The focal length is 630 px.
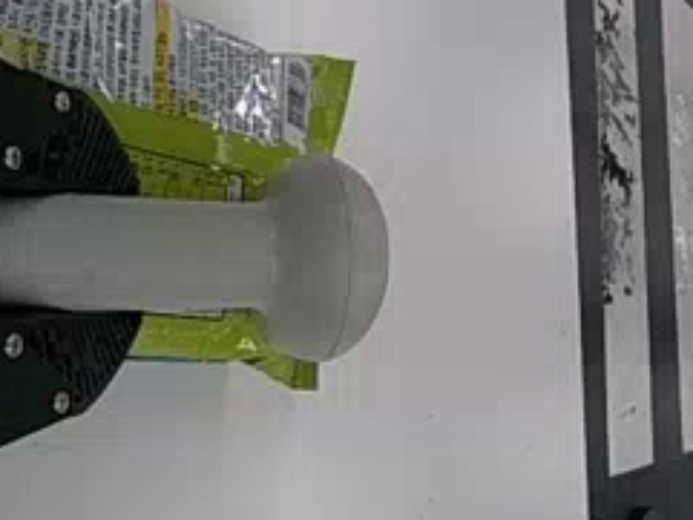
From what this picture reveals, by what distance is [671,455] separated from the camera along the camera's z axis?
104.28 inches

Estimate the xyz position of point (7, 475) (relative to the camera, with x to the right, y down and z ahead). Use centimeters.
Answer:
(-12.7, 8.1, 23.1)

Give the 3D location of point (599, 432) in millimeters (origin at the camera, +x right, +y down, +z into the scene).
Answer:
(885, 605, 2212)

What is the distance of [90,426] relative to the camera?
255 mm

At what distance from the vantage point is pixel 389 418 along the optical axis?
1.249 ft

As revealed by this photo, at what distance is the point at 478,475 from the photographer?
0.439 meters

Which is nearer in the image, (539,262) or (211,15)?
(211,15)

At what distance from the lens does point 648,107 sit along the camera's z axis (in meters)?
2.758

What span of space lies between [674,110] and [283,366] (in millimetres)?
3236

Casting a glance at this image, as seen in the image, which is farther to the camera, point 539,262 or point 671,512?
point 671,512

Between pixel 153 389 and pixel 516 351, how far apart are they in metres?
0.300

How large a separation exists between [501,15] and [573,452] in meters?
0.371

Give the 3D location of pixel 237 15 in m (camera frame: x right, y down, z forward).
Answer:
(-0.058, -0.129, 0.324)

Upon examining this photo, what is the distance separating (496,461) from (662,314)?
257.1 cm

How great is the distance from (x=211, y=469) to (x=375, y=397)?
0.378 feet

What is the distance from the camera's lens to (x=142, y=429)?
27.1 centimetres

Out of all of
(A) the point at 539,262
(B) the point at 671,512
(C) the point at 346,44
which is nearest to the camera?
(C) the point at 346,44

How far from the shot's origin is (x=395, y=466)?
0.382 m

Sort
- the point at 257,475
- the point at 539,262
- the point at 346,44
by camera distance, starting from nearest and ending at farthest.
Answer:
1. the point at 257,475
2. the point at 346,44
3. the point at 539,262

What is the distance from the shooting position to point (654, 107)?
281.2 centimetres

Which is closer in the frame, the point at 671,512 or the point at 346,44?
the point at 346,44

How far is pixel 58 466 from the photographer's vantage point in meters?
0.245

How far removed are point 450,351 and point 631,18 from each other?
279.7cm
